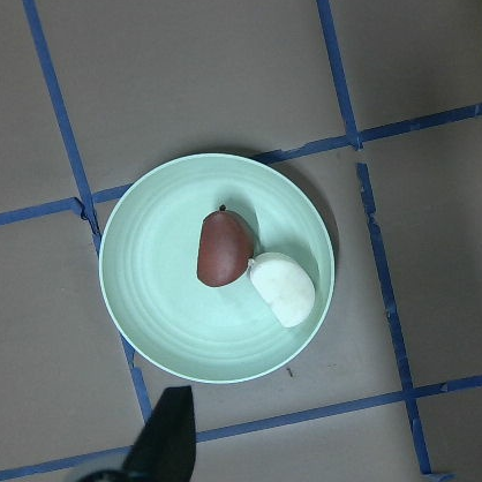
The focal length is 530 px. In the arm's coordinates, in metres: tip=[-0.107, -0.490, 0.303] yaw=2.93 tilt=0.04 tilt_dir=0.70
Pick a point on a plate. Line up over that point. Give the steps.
Plate: pixel (160, 286)
Going straight down, the gripper lands at: (334, 224)
Gap right in the image ≈ -0.157 m
Gap up in the image ≈ -0.056 m
Image right, in the arm's axes = (cos(yaw), sin(yaw)) = (cos(2.93), sin(2.93)) = (-0.978, 0.210)
Image up, in the arm's axes = (-sin(yaw), cos(yaw)) = (-0.210, -0.978)
Move = gap right × image right + gap up × image up = -0.157 × (-0.978, 0.210) + (-0.056) × (-0.210, -0.978) = (0.165, 0.022) m
Target = tip + move = (-0.107, -0.490) + (0.165, 0.022) = (0.058, -0.468) m
Distance to move = √(0.165² + 0.022²) = 0.166 m
Lined up before the move (within 0.02 m)? 0.166 ≥ 0.02, so no
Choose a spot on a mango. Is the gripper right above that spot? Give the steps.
Mango: pixel (224, 248)
Going straight down, the gripper lands at: (334, 224)
Gap right in the image ≈ -0.090 m
Gap up in the image ≈ -0.012 m
Image right, in the arm's axes = (cos(yaw), sin(yaw)) = (cos(2.93), sin(2.93)) = (-0.978, 0.210)
Image up, in the arm's axes = (-sin(yaw), cos(yaw)) = (-0.210, -0.978)
Move = gap right × image right + gap up × image up = -0.090 × (-0.978, 0.210) + (-0.012) × (-0.210, -0.978) = (0.091, -0.007) m
Target = tip + move = (-0.107, -0.490) + (0.091, -0.007) = (-0.016, -0.497) m
Distance to move = √(0.091² + (-0.007)²) = 0.091 m
Lined up (within 0.02 m)? 0.091 ≥ 0.02, so no
